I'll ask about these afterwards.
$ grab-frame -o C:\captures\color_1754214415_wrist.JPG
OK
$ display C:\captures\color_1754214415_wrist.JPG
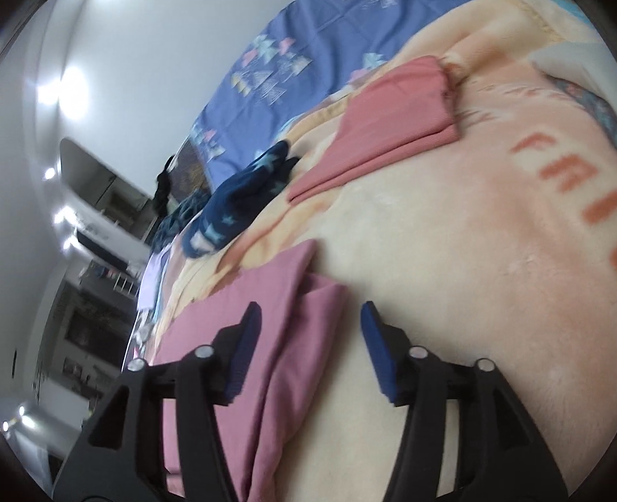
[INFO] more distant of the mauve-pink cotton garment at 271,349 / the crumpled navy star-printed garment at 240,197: the crumpled navy star-printed garment
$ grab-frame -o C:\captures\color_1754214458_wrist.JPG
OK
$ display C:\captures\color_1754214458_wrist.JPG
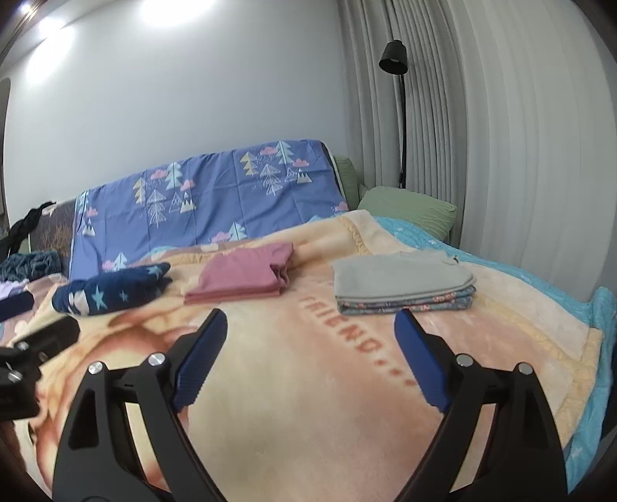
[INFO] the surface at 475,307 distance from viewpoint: 29.1 centimeters
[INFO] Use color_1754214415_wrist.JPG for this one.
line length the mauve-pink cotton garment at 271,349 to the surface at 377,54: 85.0 centimeters
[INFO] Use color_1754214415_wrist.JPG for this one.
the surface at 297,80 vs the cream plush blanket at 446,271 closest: the cream plush blanket at 446,271
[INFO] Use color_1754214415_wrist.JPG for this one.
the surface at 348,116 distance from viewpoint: 34.5 centimeters
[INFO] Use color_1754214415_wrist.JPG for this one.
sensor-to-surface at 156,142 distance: 127.4 centimeters
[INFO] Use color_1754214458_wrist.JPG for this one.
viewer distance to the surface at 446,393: 5.9 centimeters
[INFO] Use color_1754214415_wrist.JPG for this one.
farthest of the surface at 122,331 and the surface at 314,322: the surface at 122,331
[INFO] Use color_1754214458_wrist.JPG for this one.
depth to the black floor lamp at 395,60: 72.6 centimeters
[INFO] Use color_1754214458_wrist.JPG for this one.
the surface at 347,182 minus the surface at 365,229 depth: 58.4 centimeters
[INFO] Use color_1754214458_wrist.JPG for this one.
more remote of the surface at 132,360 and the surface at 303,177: the surface at 303,177
